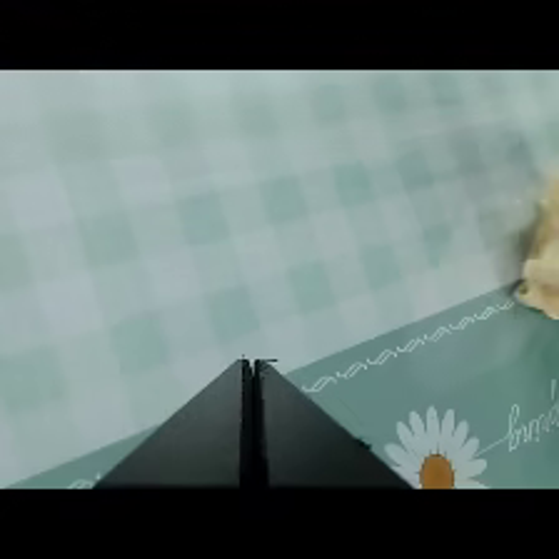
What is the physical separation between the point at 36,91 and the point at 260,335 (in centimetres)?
24.3

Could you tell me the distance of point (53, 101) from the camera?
43.1 centimetres

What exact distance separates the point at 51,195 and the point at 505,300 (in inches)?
17.18

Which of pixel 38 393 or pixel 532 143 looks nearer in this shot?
pixel 38 393

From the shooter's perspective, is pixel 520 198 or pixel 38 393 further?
pixel 520 198

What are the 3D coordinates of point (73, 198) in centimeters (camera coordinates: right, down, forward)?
(-13.3, -6.5, 42.5)

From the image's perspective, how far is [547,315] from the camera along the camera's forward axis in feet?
2.029

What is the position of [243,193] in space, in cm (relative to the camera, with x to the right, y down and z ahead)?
(-1.4, -7.8, 48.7)

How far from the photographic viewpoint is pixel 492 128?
2.076ft

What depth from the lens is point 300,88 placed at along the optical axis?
52.9cm

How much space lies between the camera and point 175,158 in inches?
18.33

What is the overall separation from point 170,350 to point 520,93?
0.492 metres

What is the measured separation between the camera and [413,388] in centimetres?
52.9

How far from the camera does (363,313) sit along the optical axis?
0.519m

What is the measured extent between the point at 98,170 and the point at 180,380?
164 millimetres

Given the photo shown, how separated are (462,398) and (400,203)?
0.620ft

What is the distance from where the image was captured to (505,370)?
581 mm

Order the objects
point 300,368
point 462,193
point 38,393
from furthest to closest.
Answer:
1. point 462,193
2. point 300,368
3. point 38,393

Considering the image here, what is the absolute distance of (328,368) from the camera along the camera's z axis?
1.622 ft

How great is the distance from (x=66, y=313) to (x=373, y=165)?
0.999 ft

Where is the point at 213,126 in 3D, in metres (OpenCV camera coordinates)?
(-0.038, -0.132, 0.485)

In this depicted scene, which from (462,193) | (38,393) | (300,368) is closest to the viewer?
(38,393)

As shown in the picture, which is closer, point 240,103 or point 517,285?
point 240,103
